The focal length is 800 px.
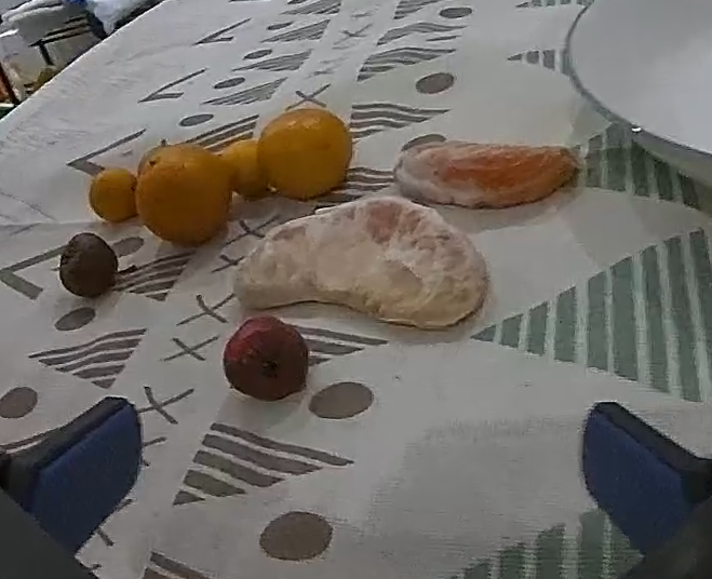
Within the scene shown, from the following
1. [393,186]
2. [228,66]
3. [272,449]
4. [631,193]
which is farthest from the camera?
[228,66]

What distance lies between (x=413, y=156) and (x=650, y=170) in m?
0.09

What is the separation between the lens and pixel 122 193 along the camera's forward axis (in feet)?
1.15

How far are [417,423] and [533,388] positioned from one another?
3.2 cm

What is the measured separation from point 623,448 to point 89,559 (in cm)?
15.1

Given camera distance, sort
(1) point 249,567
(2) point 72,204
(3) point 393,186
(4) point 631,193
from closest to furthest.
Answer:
1. (1) point 249,567
2. (4) point 631,193
3. (3) point 393,186
4. (2) point 72,204

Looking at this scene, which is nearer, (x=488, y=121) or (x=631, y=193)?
(x=631, y=193)

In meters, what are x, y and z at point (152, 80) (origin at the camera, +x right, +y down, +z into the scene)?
(-0.132, -0.134, 0.501)

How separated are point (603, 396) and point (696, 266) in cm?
5.8

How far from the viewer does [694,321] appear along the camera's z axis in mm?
213

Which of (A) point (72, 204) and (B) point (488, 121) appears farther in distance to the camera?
(A) point (72, 204)

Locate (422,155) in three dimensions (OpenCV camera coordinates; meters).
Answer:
(0.024, -0.049, 0.290)

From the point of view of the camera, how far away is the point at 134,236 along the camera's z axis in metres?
0.35

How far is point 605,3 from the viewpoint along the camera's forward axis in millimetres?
307

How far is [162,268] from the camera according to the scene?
318mm

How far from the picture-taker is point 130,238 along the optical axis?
34.6 centimetres

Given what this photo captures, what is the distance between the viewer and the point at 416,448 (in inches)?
8.23

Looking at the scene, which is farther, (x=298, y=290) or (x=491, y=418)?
(x=298, y=290)

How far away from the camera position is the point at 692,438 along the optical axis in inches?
7.22

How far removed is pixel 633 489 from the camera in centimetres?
11.4

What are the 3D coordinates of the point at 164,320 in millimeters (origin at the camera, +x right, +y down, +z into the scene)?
(-70, 12, 290)

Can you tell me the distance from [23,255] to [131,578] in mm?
210

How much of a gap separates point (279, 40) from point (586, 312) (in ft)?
1.08
